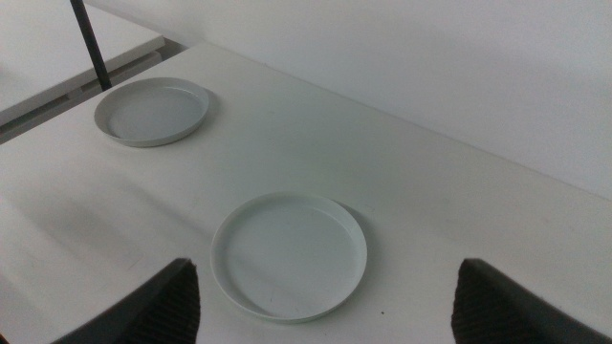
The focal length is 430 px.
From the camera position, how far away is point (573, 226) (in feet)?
1.861

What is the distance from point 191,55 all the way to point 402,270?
634 millimetres

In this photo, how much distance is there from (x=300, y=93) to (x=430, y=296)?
44.8 centimetres

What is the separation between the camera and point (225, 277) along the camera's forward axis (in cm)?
49.7

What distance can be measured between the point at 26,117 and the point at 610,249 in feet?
3.097

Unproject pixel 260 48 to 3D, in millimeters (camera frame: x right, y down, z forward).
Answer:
(-78, -250, 857)

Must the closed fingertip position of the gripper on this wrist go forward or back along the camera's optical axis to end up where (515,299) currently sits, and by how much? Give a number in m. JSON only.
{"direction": "back", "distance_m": 0.027}

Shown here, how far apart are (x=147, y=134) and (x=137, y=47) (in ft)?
1.100

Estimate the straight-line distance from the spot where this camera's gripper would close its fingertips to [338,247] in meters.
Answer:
0.420

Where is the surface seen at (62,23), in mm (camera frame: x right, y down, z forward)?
(-557, -354, 1019)

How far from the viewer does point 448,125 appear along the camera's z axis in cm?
69.7

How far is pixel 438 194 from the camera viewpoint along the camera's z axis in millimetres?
610

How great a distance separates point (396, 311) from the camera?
18.73 inches

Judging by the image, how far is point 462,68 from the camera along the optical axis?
2.063 feet

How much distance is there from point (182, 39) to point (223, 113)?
352mm

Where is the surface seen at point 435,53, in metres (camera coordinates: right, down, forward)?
(0.201, -0.179, 0.640)

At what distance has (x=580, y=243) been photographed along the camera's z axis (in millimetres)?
548

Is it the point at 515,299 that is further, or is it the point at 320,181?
the point at 320,181

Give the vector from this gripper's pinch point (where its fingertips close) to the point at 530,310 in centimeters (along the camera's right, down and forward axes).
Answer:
(3.9, -0.4, -3.1)

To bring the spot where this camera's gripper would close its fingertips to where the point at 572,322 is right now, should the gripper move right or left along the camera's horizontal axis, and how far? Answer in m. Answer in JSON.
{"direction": "right", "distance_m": 0.046}

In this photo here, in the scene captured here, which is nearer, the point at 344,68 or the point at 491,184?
the point at 491,184

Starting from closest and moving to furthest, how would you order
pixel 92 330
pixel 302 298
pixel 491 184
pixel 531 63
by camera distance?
1. pixel 92 330
2. pixel 302 298
3. pixel 531 63
4. pixel 491 184

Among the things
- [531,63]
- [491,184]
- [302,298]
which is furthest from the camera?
[491,184]

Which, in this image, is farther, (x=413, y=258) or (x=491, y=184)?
(x=491, y=184)

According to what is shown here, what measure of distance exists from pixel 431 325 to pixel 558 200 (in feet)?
0.943

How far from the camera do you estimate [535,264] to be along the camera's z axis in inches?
20.64

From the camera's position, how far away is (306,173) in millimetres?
640
